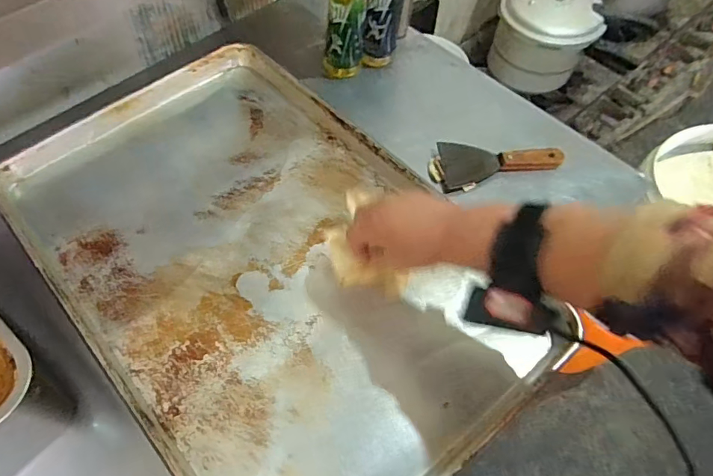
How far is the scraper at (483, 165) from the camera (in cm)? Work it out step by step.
Edges: (431, 159), (559, 167)
True size ≈ 20.6 cm
Apparent size = √((559 − 431)² + (167 − 159)²) = 128 px
Focal length ≈ 450 px
Depth = focal length × true size / apparent size = 450 × 20.6 / 128 = 72.4 cm
